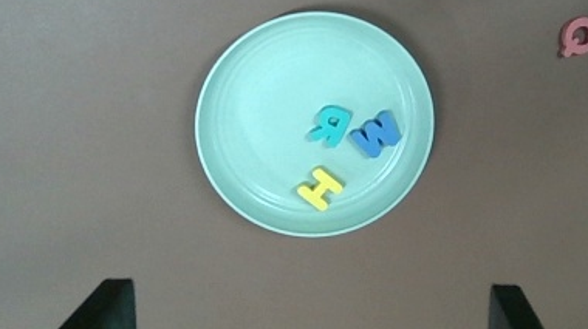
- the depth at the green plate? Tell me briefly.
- 0.507 meters from the camera.
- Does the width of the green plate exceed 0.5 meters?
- No.
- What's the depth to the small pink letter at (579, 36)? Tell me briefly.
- Roughly 0.534 meters.
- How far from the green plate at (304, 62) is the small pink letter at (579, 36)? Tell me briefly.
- ~0.246 meters
